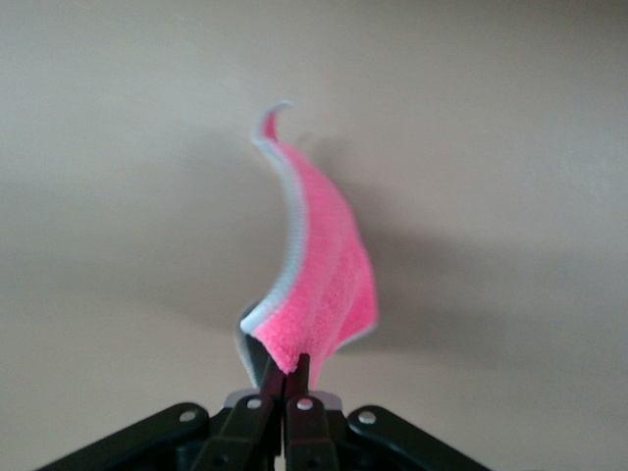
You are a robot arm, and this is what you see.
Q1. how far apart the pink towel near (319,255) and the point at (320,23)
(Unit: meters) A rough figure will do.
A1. 0.26 meters

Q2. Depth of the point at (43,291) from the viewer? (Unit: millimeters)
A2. 412 millimeters

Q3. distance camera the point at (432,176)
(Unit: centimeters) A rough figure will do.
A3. 36 centimeters

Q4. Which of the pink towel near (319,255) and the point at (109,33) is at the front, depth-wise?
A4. The pink towel near (319,255)

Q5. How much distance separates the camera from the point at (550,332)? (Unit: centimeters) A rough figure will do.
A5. 38 centimeters

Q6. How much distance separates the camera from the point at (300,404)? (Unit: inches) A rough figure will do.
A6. 5 inches

